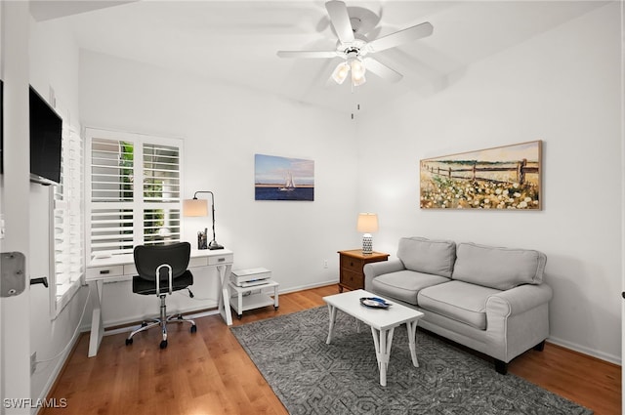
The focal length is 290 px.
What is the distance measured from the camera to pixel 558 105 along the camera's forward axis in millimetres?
2611

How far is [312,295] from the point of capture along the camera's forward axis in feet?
13.4

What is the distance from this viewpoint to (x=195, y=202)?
10.3ft

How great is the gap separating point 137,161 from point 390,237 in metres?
3.34

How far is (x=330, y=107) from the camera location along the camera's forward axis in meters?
4.56

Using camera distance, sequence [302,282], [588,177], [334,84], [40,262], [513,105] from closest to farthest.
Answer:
[40,262], [588,177], [513,105], [334,84], [302,282]

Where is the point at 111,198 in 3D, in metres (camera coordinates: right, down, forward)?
(-2.05, -0.09, 3.01)

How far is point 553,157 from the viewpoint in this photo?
104 inches

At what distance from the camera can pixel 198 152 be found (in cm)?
350

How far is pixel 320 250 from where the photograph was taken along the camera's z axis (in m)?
4.52

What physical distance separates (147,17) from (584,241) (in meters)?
4.09

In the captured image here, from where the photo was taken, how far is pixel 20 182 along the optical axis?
0.88 meters

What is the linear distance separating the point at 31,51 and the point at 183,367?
2.36m

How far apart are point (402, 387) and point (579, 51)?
3.06 meters

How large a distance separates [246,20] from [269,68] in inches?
34.1

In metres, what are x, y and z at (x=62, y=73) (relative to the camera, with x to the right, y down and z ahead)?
(-2.02, -1.08, 2.38)

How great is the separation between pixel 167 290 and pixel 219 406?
3.80ft

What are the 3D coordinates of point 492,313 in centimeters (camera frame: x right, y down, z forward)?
(134, 79, 220)

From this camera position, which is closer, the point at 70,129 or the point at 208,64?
the point at 70,129

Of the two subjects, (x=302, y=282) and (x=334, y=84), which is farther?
(x=302, y=282)

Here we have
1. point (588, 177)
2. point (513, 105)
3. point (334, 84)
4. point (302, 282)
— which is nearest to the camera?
point (588, 177)

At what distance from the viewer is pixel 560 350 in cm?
255

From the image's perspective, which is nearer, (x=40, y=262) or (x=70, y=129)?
(x=40, y=262)
